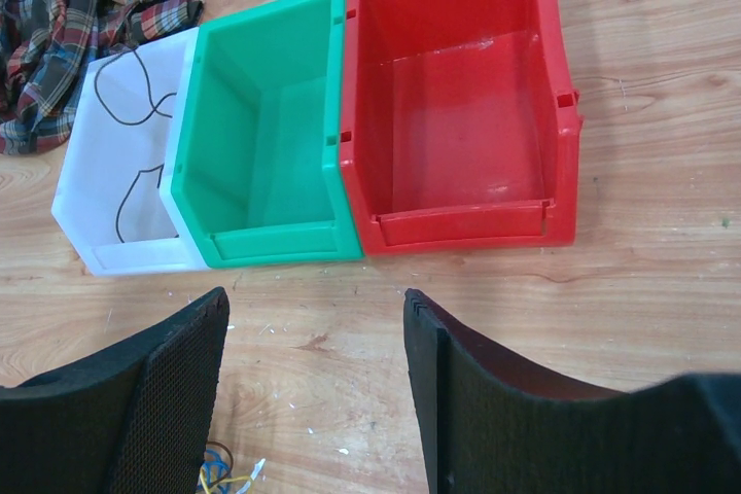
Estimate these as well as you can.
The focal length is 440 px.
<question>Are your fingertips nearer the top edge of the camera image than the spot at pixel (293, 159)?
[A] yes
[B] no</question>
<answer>[B]</answer>
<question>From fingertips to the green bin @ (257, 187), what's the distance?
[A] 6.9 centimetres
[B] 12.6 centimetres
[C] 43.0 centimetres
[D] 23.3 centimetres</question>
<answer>[D]</answer>
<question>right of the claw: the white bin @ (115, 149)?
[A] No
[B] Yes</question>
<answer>[A]</answer>
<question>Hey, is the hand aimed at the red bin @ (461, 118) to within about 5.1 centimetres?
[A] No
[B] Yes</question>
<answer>[A]</answer>
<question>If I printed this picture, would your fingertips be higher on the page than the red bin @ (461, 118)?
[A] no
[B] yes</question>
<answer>[A]</answer>
